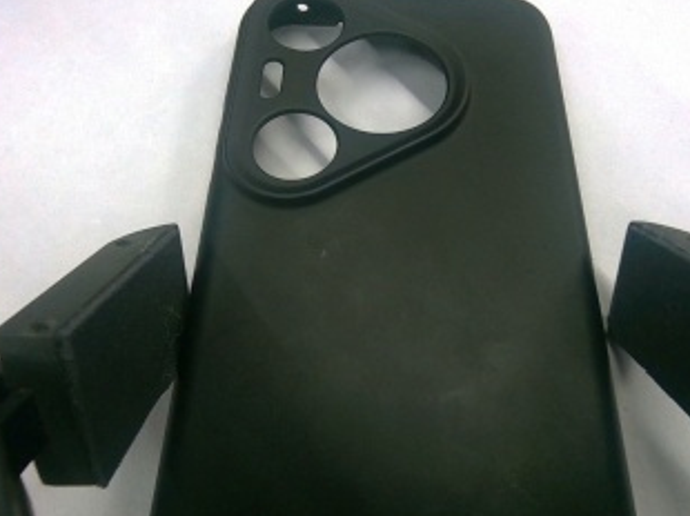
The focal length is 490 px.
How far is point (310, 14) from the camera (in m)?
0.122
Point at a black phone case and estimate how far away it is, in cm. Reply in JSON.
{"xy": [395, 392], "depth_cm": 7.6}
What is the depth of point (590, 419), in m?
0.074
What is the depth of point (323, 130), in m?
0.116
